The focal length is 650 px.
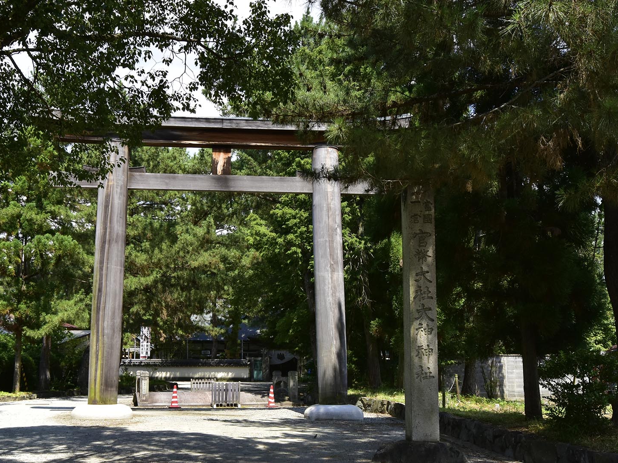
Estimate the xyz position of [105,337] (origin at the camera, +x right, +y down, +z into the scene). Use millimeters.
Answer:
(-4004, 2082, 12917)

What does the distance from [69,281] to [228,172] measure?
1219 centimetres

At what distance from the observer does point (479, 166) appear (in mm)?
6260

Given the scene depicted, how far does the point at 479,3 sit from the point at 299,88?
278 centimetres

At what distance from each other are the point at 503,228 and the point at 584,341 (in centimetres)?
237

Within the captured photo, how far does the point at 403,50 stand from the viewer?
7622 millimetres

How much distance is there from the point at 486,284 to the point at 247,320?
91.9ft

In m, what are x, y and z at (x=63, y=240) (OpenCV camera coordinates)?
(-7.83, 0.28, 21.03)

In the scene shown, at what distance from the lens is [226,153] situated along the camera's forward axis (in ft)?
45.2

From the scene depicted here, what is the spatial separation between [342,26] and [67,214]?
16611mm

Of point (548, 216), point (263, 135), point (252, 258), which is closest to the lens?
point (548, 216)

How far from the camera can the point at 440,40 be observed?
6.43m

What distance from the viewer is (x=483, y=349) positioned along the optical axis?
10.6m

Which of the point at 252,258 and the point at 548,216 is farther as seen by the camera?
the point at 252,258

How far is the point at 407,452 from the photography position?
7.48 metres

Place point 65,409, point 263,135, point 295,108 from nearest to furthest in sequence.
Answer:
point 295,108 → point 263,135 → point 65,409

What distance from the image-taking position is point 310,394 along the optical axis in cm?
2117

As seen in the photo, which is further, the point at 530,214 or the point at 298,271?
the point at 298,271

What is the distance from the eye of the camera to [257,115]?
8.21 metres

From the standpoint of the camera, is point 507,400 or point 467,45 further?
point 507,400

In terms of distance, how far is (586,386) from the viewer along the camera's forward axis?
298 inches

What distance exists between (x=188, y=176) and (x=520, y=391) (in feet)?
40.1

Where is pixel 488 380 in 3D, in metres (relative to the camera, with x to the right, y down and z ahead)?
(5.34, 4.45, 19.06)
